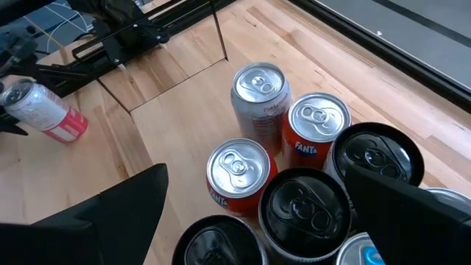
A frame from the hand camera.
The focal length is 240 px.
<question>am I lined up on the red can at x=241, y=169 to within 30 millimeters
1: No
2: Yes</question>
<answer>1</answer>
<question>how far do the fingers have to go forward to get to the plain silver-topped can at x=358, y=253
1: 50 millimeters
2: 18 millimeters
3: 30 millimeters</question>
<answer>2</answer>
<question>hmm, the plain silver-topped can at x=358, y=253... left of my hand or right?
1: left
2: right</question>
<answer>2</answer>
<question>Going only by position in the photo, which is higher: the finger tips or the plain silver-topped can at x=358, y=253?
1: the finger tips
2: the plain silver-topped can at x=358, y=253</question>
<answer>1</answer>
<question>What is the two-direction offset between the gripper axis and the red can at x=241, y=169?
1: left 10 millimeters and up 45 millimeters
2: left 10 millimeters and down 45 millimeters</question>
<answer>2</answer>
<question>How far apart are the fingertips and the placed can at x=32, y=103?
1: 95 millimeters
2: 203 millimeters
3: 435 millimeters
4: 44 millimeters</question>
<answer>3</answer>
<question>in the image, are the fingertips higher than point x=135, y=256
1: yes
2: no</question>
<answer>1</answer>
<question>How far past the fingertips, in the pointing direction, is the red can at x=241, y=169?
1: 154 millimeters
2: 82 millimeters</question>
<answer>2</answer>
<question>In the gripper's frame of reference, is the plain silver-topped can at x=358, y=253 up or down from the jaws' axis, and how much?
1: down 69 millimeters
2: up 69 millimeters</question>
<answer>1</answer>
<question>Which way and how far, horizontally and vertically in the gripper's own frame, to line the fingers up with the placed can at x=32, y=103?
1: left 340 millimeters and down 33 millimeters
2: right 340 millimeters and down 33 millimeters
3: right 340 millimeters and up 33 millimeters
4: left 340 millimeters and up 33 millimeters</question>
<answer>1</answer>
